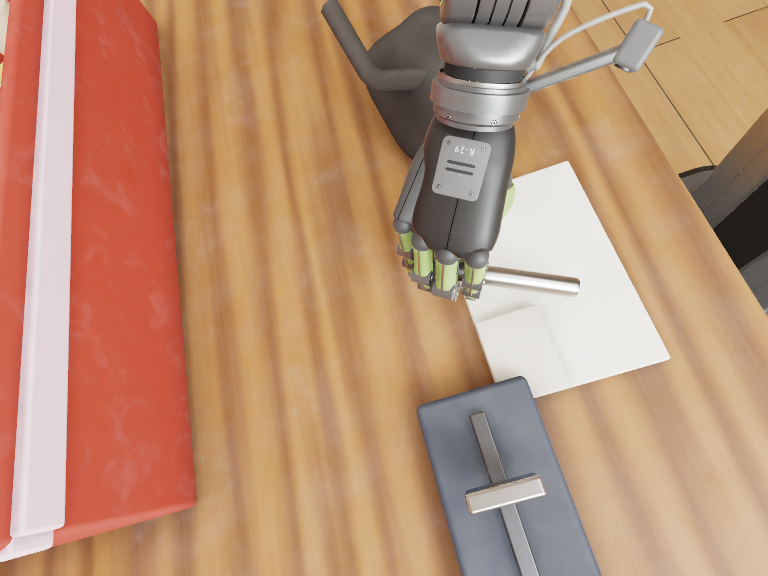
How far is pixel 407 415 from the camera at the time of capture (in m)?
0.408

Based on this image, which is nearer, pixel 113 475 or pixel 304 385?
pixel 113 475

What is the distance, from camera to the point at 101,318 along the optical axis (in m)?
0.372

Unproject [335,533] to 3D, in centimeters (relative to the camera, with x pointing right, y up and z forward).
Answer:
(-4.3, -21.9, 38.7)

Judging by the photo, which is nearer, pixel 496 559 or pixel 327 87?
pixel 496 559

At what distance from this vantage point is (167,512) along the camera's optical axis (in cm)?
38.1

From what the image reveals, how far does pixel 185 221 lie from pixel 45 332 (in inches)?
10.21

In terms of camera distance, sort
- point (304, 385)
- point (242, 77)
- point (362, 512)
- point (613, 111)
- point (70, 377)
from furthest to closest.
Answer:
1. point (242, 77)
2. point (613, 111)
3. point (304, 385)
4. point (362, 512)
5. point (70, 377)

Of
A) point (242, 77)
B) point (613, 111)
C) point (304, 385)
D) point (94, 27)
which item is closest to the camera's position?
point (304, 385)

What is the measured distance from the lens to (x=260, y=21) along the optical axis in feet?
2.080

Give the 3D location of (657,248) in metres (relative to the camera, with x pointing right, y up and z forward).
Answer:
(0.261, 0.038, 0.413)

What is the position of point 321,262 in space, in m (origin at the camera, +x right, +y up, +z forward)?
(-0.069, 0.028, 0.481)

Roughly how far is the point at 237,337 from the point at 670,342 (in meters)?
0.422

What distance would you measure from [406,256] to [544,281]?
118 mm

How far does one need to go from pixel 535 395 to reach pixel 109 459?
350mm

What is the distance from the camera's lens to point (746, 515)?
33.3 centimetres

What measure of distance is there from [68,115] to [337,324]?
0.317 meters

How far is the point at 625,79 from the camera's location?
1303 mm

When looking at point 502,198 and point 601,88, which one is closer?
point 502,198

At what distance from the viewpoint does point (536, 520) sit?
0.333 meters

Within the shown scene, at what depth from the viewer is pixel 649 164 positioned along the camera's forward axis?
443 millimetres

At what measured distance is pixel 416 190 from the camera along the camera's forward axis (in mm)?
325

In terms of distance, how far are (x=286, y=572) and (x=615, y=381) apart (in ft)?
1.105
